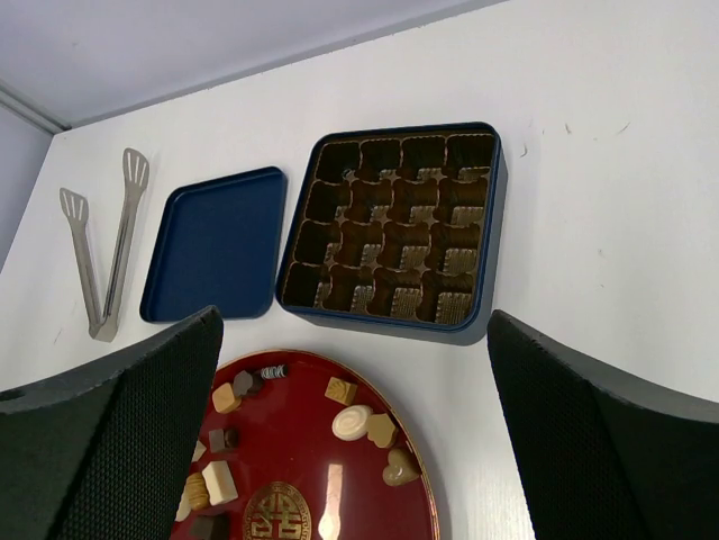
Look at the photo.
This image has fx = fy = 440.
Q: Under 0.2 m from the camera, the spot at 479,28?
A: no
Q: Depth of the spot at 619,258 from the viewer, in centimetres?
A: Somewhere near 34.9 cm.
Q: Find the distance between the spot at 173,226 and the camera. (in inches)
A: 22.8 in from the camera.
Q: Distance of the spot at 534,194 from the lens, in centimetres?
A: It's 39.7 cm away.
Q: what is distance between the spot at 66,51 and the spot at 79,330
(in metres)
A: Estimated: 0.417 m.
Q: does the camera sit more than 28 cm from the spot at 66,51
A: yes
